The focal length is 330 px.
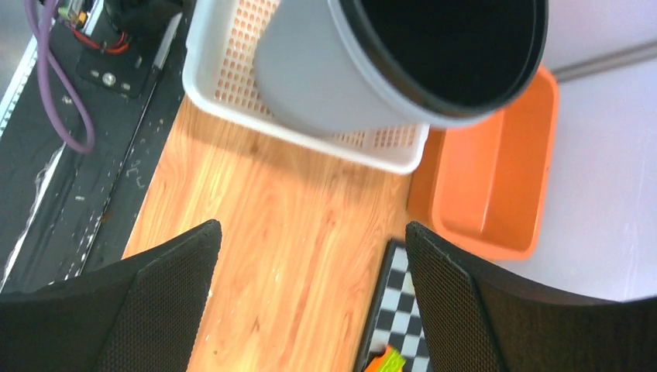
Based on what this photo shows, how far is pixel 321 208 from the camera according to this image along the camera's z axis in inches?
21.60

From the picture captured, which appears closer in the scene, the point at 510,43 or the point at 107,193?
the point at 510,43

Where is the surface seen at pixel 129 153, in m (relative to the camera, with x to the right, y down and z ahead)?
(-0.253, -0.039, 0.428)

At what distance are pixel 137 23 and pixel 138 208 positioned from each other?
0.222 m

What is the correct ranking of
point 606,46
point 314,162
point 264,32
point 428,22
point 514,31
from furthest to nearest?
point 606,46 > point 314,162 > point 264,32 > point 428,22 > point 514,31

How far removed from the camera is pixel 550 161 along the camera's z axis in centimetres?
70.8

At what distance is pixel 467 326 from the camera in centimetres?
8.5

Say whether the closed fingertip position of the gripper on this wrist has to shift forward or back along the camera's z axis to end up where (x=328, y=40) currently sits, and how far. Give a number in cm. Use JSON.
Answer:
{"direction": "forward", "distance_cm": 12.1}

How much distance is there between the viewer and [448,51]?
0.378 meters

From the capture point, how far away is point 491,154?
72.8 cm

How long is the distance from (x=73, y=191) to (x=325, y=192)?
339mm

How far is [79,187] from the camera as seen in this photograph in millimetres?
398

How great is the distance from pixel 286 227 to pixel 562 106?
2.163 ft

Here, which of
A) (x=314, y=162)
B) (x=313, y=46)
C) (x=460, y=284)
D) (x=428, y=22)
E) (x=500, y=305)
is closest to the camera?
(x=500, y=305)

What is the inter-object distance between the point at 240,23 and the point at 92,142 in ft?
0.840

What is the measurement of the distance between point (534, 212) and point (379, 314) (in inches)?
14.21

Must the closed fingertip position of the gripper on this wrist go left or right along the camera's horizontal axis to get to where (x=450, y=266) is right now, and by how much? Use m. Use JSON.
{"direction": "right", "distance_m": 0.042}

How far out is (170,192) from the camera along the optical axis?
44.5 centimetres

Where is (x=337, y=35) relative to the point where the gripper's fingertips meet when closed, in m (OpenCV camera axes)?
(0.015, -0.131, 0.100)

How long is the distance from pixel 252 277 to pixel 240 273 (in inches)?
0.76

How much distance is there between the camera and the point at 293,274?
0.524 meters

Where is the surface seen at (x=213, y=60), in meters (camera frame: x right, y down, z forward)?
(-0.153, -0.168, 0.453)

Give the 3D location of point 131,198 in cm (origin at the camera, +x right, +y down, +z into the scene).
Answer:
(-25.1, 1.9, 42.8)

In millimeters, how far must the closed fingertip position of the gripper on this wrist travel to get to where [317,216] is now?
397

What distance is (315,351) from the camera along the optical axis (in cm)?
54.0
